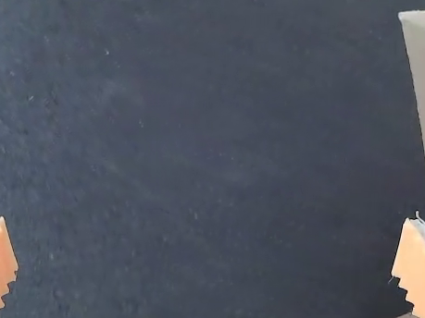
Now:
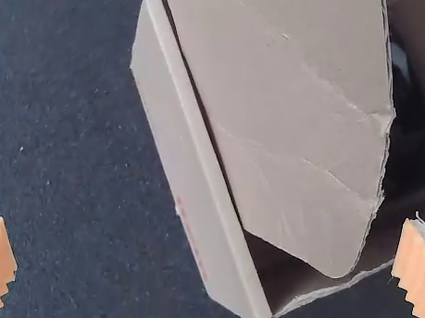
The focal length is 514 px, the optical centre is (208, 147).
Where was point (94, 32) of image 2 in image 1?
[325, 275]
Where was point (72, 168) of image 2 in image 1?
out of view
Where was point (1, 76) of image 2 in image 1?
[226, 309]
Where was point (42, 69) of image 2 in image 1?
[270, 308]
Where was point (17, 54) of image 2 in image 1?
[244, 288]
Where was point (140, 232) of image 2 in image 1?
out of view
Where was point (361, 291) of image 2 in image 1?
out of view
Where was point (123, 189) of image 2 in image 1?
out of view
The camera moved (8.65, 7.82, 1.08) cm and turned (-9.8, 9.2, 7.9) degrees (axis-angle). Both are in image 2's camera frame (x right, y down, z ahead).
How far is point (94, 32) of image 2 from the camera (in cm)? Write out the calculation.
Match in image 1: (325, 275)
Lens distortion: too large to triangulate
Estimated depth ~ 26.5 cm
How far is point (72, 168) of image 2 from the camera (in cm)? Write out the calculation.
Match in image 1: out of view, so can't triangulate
Estimated depth ~ 25.2 cm
